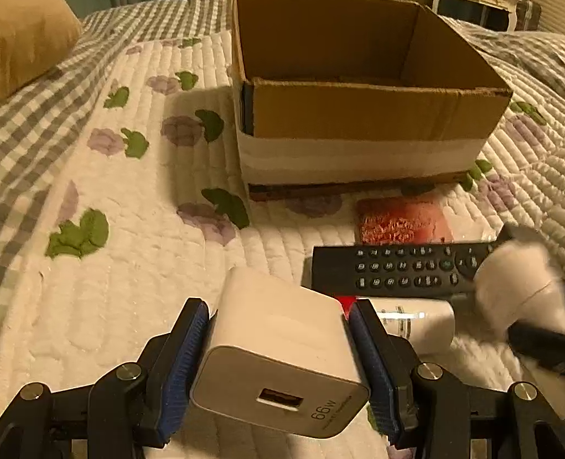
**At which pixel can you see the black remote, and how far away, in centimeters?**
395,267, 21 cm

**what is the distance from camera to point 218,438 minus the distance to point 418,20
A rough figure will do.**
-21 cm

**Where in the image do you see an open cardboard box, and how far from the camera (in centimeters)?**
361,107, 21 cm

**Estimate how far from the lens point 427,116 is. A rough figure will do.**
22 cm

